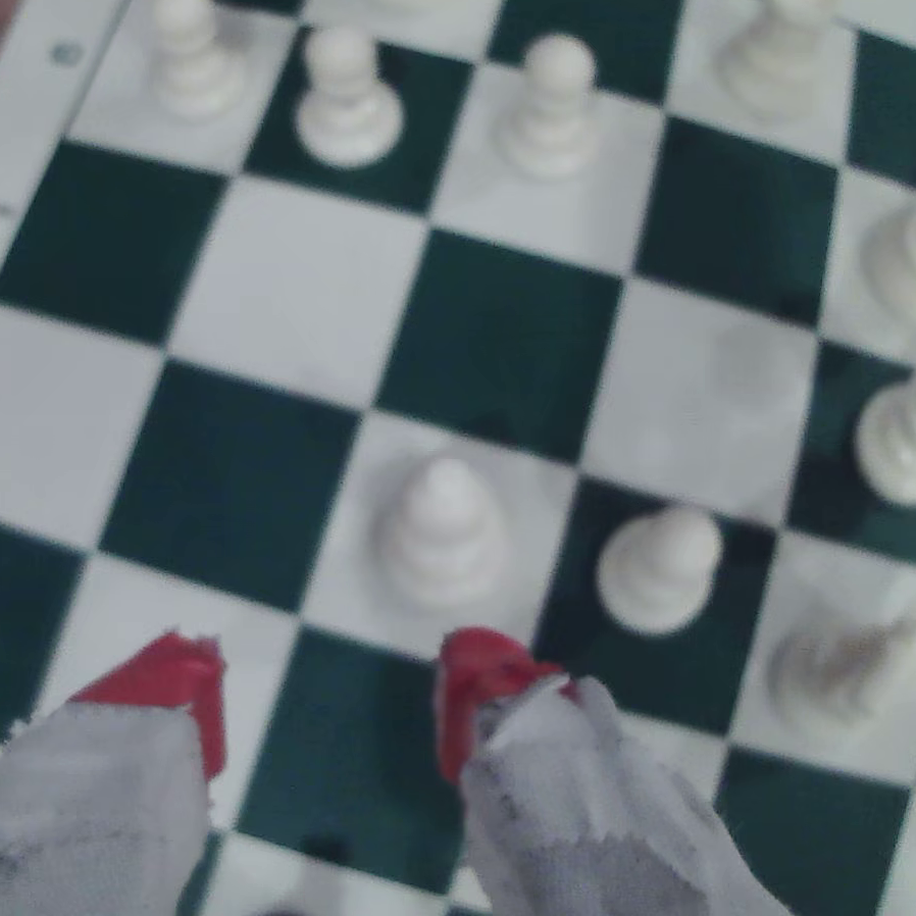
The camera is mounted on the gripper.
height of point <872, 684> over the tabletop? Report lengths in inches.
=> 1.4 in
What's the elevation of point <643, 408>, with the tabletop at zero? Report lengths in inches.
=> 0.0 in
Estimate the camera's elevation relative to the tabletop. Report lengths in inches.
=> 8.1 in
